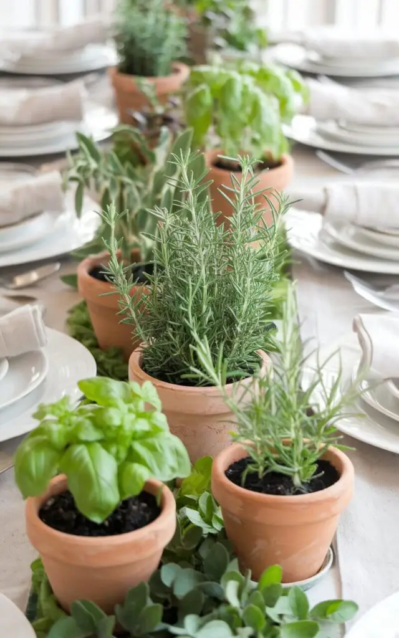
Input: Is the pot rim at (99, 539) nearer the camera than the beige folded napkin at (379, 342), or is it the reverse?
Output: The pot rim.
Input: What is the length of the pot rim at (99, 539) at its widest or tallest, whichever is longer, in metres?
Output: 0.113 m.
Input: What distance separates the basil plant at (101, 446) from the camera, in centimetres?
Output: 103.8 cm.
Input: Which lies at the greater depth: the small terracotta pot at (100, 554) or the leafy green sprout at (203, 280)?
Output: The leafy green sprout.
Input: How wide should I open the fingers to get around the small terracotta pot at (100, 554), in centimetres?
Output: 10.9 cm.
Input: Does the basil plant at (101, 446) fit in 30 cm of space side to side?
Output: Yes.
